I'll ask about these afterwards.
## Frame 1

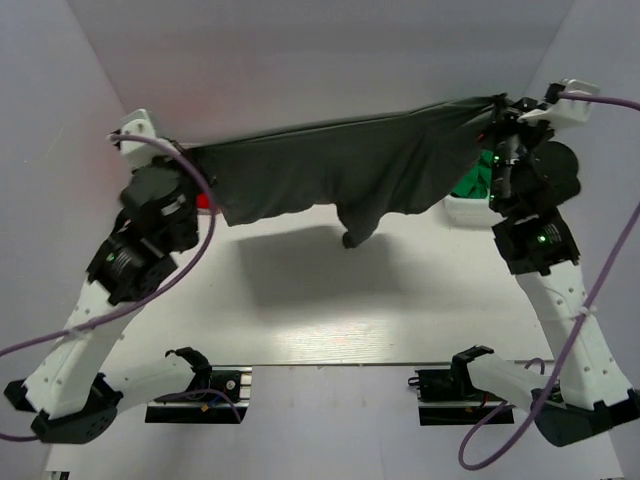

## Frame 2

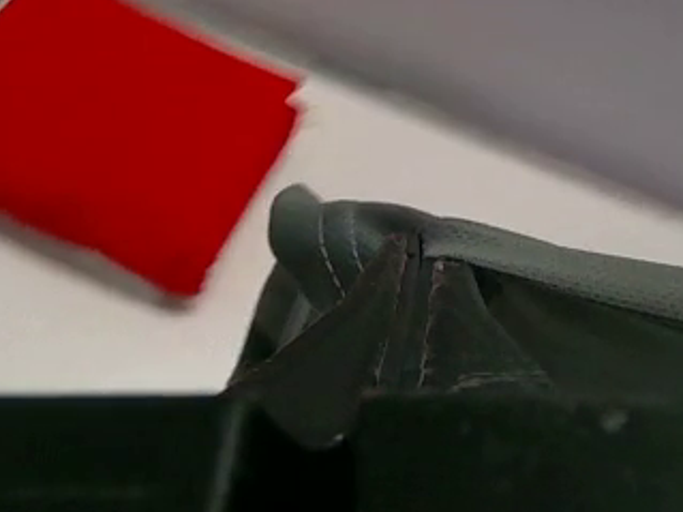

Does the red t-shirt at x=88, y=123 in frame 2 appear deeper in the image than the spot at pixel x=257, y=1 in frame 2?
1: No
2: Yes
1
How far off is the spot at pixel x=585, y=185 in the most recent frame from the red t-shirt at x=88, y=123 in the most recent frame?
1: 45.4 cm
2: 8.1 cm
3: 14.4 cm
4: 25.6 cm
1
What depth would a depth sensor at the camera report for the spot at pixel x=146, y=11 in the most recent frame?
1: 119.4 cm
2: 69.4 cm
2
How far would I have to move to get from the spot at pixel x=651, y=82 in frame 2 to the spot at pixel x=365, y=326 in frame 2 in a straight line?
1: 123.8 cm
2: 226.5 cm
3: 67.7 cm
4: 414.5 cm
3
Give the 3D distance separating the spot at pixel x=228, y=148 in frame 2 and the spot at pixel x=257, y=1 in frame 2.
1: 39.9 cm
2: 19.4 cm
2
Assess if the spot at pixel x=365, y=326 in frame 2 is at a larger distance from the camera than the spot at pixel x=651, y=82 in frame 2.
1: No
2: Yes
1
